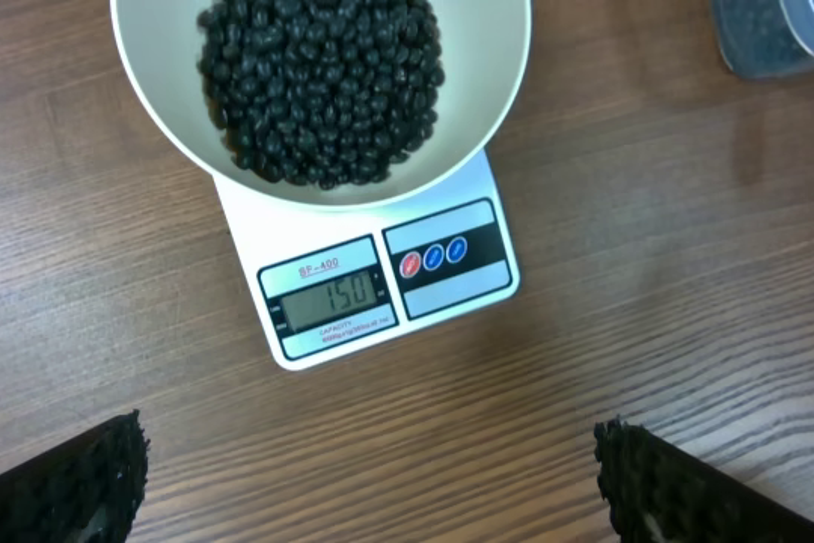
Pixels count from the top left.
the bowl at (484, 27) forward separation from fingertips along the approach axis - 19 centimetres
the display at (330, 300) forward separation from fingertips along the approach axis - 17 centimetres
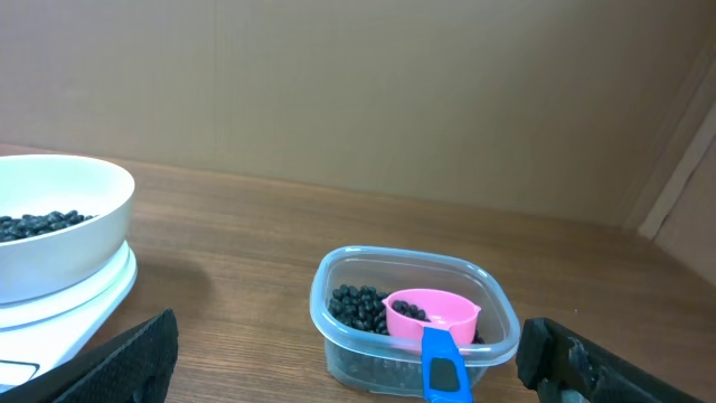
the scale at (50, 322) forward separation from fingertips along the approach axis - 14 centimetres
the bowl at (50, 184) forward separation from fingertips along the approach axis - 26 centimetres
